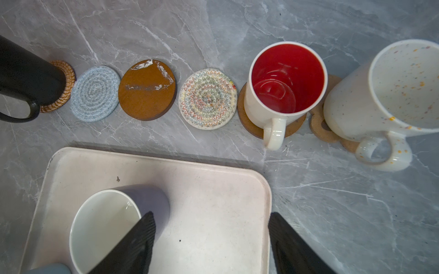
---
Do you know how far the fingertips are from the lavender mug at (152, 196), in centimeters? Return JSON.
{"estimate_cm": 14.2}

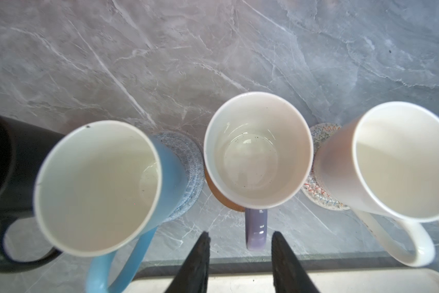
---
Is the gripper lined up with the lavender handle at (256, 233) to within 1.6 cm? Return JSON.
{"estimate": false}

